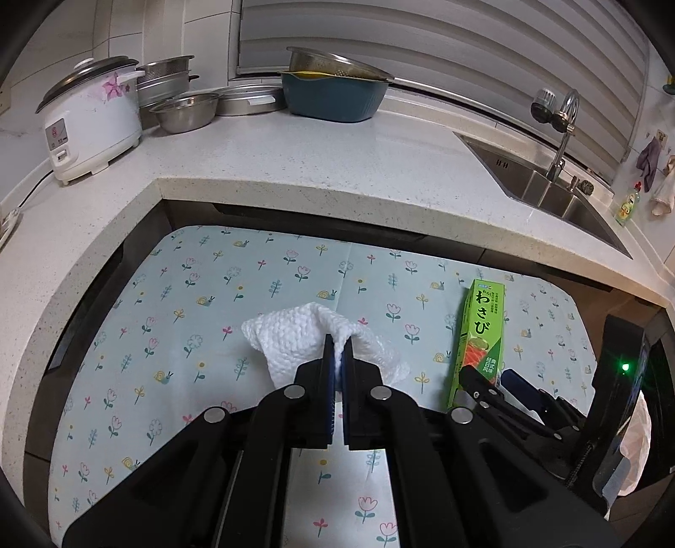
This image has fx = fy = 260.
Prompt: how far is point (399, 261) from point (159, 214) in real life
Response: roughly 37.0 cm

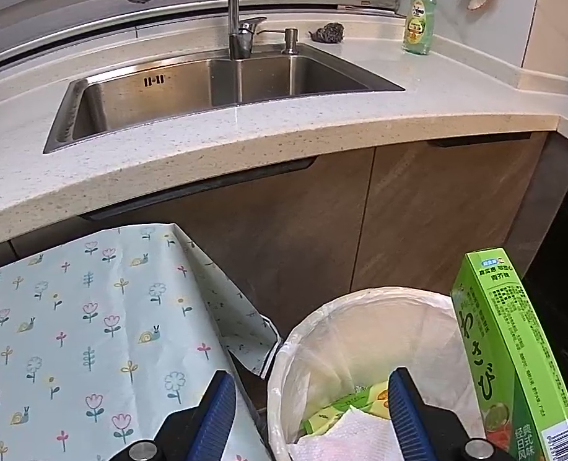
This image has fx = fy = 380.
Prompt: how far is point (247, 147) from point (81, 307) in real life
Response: roughly 25.1 cm

